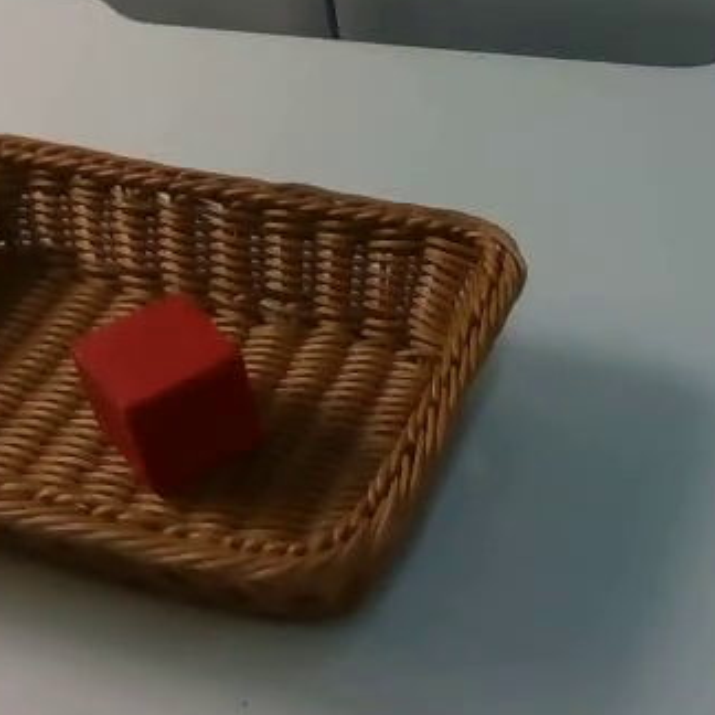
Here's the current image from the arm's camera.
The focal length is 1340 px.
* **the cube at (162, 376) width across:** 0.064 m.
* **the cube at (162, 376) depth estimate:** 0.511 m.
